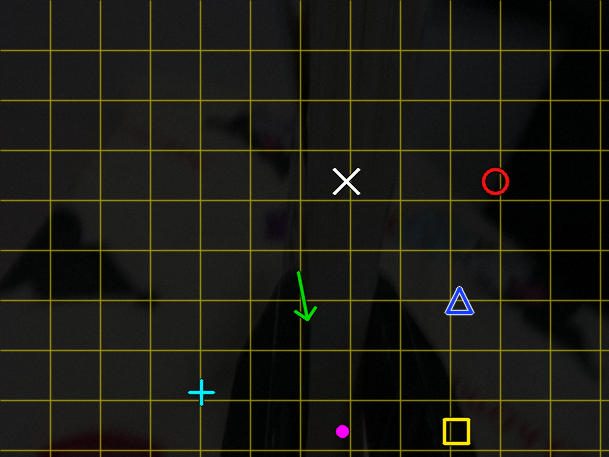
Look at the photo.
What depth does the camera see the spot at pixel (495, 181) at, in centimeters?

97.5 centimetres

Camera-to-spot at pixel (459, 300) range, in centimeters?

41.0 centimetres

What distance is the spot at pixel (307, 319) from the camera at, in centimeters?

8.0 centimetres

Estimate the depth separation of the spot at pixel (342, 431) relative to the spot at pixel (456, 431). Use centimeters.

2.4 centimetres

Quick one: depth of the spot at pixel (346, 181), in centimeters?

7.5 centimetres

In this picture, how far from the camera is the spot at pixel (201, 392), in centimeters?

27.0 centimetres

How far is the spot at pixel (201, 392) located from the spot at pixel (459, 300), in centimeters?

27.9 centimetres

